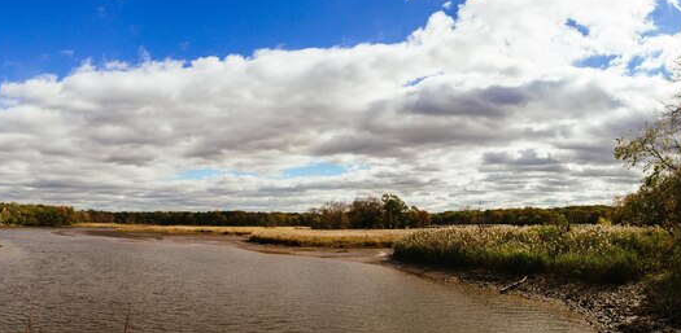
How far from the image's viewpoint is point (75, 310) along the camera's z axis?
74.9ft

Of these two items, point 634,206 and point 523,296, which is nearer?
point 634,206

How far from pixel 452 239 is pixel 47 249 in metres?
51.9

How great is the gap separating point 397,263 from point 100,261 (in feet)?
91.1

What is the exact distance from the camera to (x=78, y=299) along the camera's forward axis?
25.7m

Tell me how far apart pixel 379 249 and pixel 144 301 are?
38.7 metres

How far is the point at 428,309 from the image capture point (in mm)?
23696

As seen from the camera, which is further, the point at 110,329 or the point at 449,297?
the point at 449,297

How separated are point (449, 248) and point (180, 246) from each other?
48.2 metres

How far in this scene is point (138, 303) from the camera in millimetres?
24883

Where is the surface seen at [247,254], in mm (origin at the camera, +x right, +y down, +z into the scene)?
(-10456, 9912, 58587)

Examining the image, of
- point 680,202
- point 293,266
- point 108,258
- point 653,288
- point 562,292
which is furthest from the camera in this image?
point 108,258

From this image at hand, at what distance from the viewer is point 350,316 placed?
72.0ft

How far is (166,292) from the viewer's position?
2874 cm

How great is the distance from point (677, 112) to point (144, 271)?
36103mm

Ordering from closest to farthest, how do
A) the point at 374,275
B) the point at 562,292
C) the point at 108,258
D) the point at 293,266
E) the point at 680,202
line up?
1. the point at 680,202
2. the point at 562,292
3. the point at 374,275
4. the point at 293,266
5. the point at 108,258

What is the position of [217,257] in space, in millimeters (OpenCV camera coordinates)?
(-12968, 9586, 55118)

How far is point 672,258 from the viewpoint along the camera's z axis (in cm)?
1712

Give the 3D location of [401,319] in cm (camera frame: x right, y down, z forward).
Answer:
(253, 634, 2142)

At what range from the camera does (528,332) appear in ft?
61.9

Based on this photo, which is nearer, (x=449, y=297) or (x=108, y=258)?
(x=449, y=297)

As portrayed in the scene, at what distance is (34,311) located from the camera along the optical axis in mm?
22310

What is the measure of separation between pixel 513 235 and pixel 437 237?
675cm
